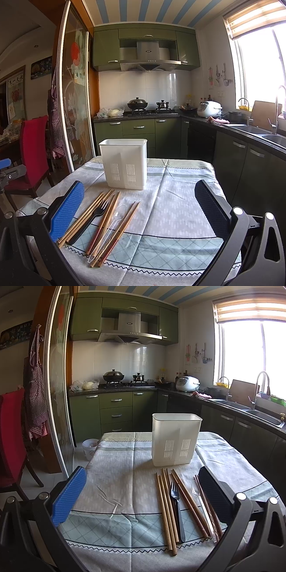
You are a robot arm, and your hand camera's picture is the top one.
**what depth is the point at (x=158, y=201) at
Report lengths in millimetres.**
368 mm

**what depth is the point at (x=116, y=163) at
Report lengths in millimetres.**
410 mm

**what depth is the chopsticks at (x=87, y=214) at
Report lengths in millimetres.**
310 mm

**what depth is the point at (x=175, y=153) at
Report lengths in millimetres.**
2110 mm

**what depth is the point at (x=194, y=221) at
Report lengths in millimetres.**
281 mm

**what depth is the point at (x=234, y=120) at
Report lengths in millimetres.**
1272 mm

